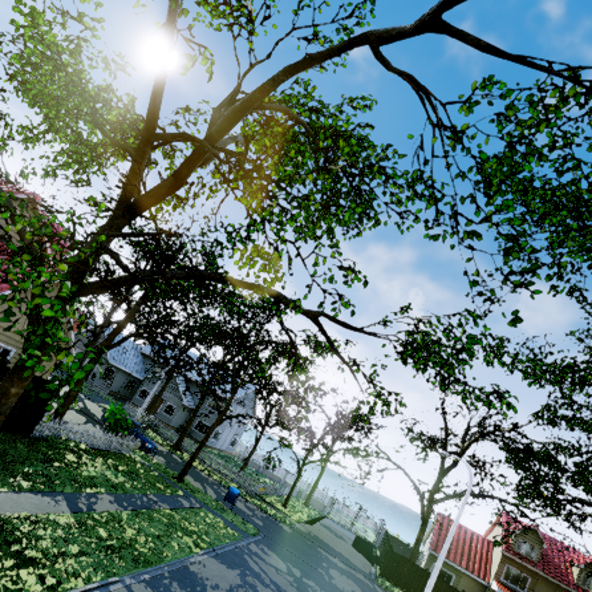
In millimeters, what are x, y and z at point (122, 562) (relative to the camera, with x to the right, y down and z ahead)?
(-4853, 7422, 11123)

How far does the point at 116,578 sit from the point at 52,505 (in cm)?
335

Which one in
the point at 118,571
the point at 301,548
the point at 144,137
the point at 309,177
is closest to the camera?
the point at 309,177

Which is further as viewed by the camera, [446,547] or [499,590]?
[499,590]

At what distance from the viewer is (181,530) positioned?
53.3ft

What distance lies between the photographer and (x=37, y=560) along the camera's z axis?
29.4ft

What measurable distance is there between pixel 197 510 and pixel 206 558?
17.9ft

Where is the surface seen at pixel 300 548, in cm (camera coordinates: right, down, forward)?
(23, 1594, 2556)

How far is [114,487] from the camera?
16417 mm

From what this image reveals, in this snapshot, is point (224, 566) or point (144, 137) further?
point (224, 566)

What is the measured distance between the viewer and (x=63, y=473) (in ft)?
47.4

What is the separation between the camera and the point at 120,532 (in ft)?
41.6

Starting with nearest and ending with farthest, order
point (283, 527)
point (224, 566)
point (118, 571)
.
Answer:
point (118, 571), point (224, 566), point (283, 527)

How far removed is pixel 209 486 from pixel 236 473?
490 inches

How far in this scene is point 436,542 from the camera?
37.2 m

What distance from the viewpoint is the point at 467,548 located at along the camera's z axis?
123 ft

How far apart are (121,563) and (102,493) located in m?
4.99

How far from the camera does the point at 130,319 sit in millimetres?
20671

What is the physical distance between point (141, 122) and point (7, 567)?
9700 millimetres

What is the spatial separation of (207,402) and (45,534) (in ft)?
134

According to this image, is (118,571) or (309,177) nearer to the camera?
(309,177)

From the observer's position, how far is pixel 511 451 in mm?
30963

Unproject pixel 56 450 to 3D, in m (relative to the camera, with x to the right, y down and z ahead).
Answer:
(-9.77, 6.29, 16.47)
